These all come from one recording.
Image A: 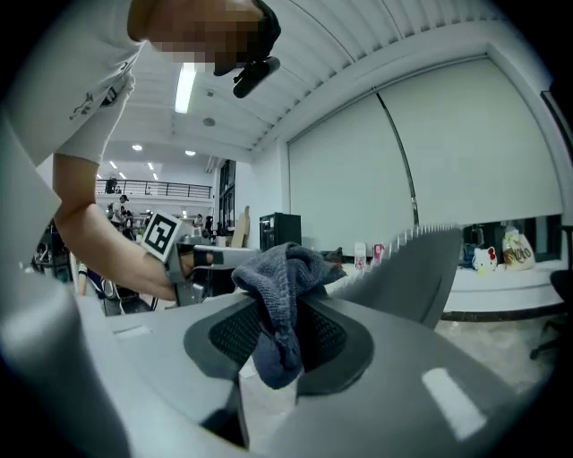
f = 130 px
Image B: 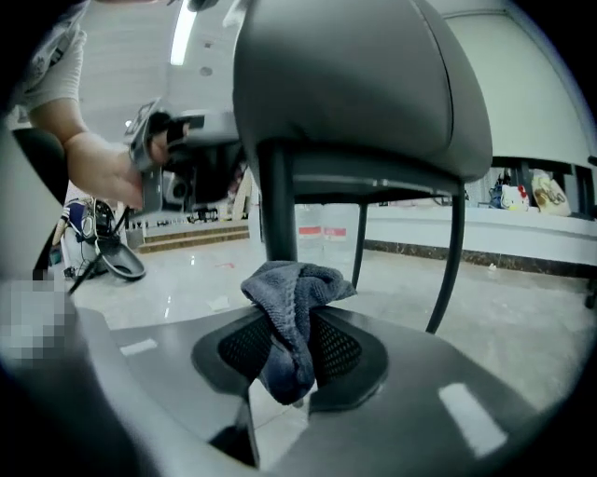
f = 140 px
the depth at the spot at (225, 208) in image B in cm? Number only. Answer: 376
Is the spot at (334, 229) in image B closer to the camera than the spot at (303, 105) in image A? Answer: Yes.
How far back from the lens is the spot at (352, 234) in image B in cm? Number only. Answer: 92
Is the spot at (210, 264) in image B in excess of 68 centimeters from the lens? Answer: Yes.
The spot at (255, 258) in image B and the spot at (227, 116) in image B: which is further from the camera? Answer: spot at (255, 258) in image B
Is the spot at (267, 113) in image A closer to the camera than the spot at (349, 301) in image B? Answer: No.
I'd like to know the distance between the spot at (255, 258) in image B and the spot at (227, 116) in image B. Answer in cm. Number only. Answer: 115
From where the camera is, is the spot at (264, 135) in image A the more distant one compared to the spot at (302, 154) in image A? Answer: Yes.
